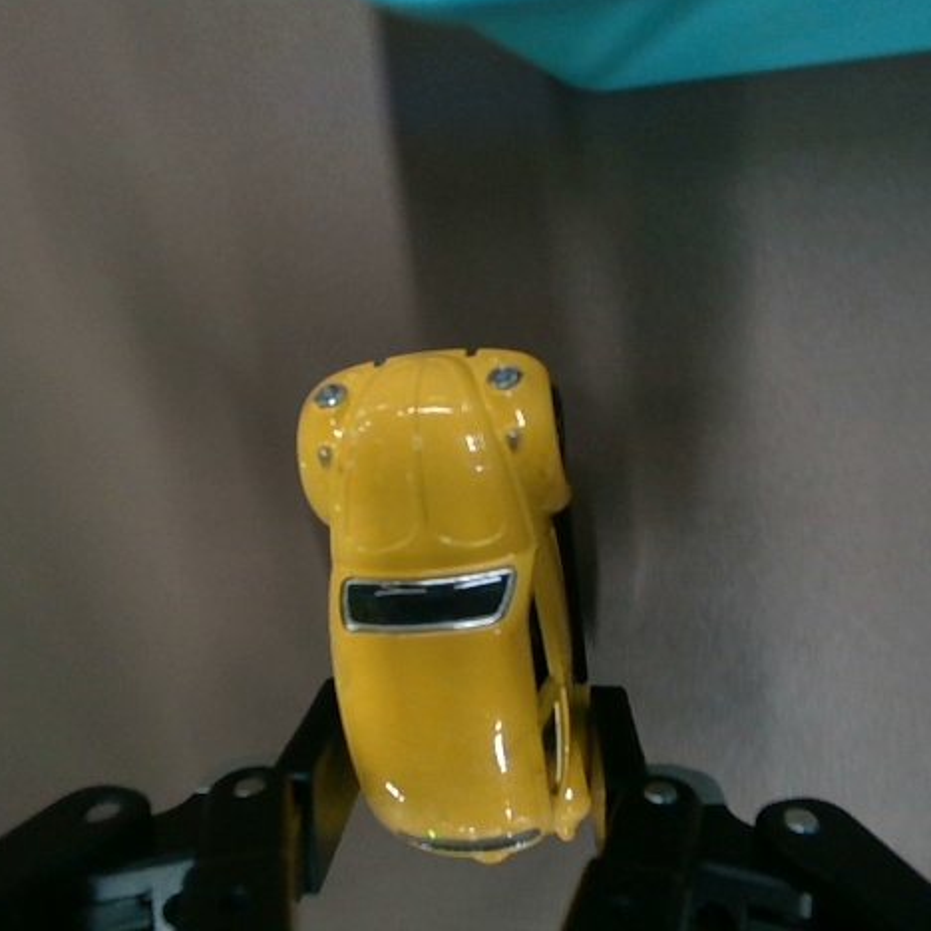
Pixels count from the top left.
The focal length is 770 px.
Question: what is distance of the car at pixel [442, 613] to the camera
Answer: 12.3 centimetres.

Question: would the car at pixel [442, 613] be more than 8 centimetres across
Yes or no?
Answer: No

